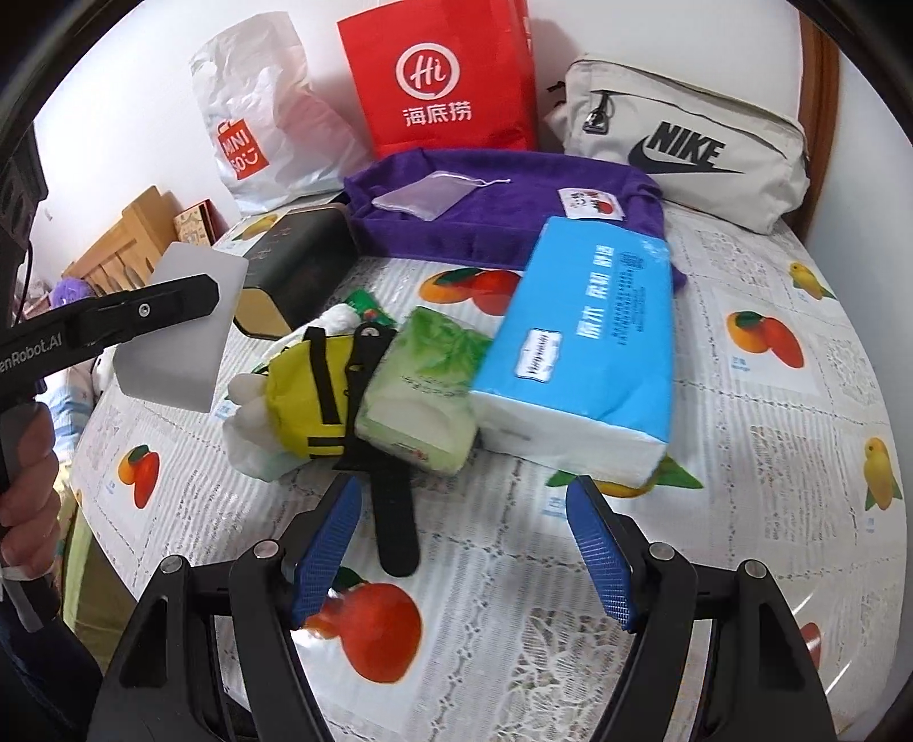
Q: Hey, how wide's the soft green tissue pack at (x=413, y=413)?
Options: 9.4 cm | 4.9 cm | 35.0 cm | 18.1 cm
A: 4.9 cm
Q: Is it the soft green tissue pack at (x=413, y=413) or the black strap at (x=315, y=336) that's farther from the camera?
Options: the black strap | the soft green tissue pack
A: the black strap
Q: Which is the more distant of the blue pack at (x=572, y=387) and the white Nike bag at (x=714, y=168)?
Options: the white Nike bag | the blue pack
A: the white Nike bag
